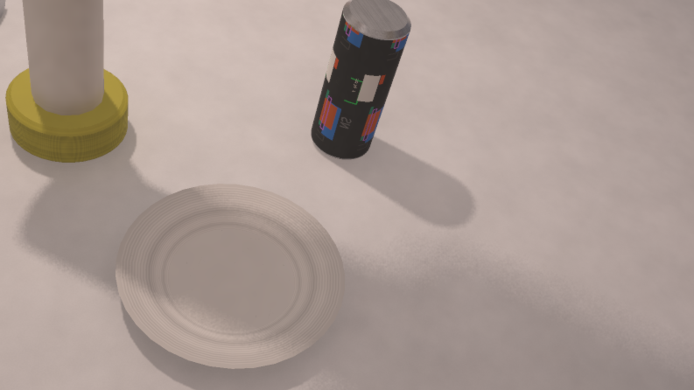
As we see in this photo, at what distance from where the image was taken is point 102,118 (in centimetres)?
55.6

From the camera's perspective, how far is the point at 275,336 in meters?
0.493

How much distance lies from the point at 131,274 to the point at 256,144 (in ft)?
0.568

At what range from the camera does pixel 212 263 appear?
529 millimetres

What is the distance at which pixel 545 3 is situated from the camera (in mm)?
904

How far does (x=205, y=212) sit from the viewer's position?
0.550 m

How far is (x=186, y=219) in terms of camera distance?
54.2 centimetres

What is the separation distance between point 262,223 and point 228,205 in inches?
1.13

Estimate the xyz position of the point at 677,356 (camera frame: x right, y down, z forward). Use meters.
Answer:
(0.257, 0.125, 0.574)

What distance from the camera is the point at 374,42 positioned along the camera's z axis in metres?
0.543

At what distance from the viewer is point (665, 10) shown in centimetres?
96.5

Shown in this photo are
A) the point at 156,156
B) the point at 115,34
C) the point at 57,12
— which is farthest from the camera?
the point at 115,34

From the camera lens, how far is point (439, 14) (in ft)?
2.724

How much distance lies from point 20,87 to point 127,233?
0.147 m

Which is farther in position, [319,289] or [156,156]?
[156,156]

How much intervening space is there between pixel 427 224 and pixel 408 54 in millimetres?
229

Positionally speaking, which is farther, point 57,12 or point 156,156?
point 156,156

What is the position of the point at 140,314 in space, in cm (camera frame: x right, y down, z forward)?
(-13.1, 7.6, 47.6)

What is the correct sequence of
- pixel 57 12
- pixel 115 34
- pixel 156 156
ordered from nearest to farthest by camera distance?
1. pixel 57 12
2. pixel 156 156
3. pixel 115 34

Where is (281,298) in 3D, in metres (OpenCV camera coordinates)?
(-0.046, 0.072, 0.522)

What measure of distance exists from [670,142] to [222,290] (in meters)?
0.506

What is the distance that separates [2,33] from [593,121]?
0.564 metres
